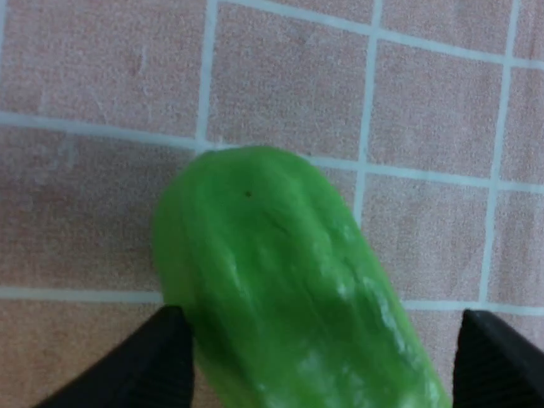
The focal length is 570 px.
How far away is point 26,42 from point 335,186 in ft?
0.27

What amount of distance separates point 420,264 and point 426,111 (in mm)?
46

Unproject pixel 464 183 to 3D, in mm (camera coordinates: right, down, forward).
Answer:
(60, -6, 173)

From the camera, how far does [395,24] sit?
0.536 ft

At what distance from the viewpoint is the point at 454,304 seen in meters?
0.17

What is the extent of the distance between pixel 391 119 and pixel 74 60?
3.36 inches

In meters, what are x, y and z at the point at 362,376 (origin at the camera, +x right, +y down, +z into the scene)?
(0.018, 0.035, 0.116)

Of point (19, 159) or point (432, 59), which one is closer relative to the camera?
point (19, 159)

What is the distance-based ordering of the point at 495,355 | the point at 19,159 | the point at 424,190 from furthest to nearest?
the point at 424,190 > the point at 19,159 > the point at 495,355

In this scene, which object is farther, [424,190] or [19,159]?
[424,190]

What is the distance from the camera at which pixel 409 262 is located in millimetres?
167

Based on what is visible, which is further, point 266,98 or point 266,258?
point 266,98

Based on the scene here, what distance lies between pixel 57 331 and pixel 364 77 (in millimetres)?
103

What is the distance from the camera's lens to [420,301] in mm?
168

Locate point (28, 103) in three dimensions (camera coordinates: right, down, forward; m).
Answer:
(-0.054, -0.023, 0.132)

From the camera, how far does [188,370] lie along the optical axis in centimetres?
11.4

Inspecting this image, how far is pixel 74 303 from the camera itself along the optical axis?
13.8cm

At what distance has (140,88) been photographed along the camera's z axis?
140mm

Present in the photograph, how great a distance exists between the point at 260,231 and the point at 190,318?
2.3cm

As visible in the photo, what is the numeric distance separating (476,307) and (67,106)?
131 millimetres

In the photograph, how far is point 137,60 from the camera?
139 millimetres

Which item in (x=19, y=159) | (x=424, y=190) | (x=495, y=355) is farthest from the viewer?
(x=424, y=190)

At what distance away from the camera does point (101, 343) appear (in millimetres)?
141
